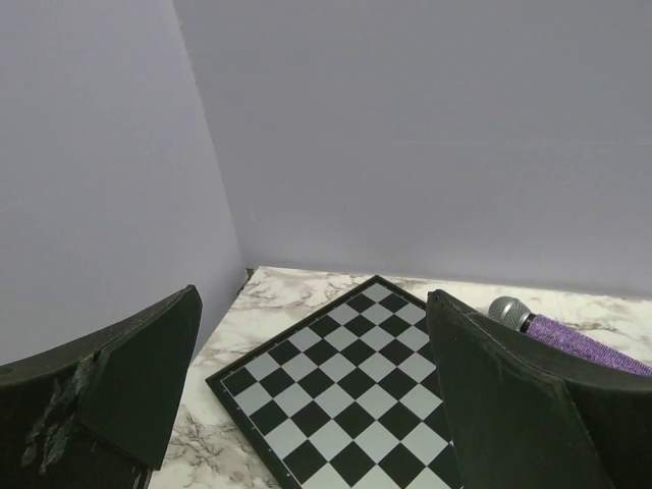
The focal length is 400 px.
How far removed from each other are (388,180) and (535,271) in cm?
27.5

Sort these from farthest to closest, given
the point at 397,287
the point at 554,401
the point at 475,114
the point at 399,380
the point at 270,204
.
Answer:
the point at 270,204 → the point at 397,287 → the point at 475,114 → the point at 399,380 → the point at 554,401

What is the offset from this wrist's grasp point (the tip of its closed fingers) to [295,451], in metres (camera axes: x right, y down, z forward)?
(-0.029, 0.198, 0.277)

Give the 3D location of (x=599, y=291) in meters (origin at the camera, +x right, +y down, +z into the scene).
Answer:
(0.424, 0.066, 0.618)

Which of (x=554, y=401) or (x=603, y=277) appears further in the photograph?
(x=603, y=277)

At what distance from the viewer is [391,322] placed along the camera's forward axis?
0.58m

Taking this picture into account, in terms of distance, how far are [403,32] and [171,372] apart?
1.661 ft

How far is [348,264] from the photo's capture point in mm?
725

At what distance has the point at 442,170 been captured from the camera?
0.58 m

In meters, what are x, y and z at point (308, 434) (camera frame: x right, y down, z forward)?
(-0.023, 0.206, 0.442)

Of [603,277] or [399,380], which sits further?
[603,277]

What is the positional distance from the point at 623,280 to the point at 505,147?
284 mm

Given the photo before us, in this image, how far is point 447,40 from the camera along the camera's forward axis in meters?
0.49

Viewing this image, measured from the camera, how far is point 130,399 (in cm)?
9.9

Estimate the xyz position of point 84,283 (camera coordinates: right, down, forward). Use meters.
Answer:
(-0.267, 0.037, 0.432)

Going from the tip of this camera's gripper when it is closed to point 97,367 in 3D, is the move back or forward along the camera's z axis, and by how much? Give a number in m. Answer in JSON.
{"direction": "back", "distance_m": 0.064}

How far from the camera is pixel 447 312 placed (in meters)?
0.12

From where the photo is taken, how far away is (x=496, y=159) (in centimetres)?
55.3

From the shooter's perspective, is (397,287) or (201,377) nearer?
(201,377)

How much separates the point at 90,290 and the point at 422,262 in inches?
19.20

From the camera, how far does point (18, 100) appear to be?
13.95 inches

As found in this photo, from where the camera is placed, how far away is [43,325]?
1.277 ft

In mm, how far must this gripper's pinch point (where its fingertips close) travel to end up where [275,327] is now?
492

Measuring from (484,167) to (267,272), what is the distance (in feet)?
1.37

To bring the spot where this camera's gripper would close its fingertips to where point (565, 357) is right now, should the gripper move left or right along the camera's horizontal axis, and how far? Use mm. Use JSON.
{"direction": "right", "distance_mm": 58}

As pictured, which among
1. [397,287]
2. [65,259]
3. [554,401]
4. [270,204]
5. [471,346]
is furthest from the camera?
[270,204]

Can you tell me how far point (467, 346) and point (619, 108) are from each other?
530 mm
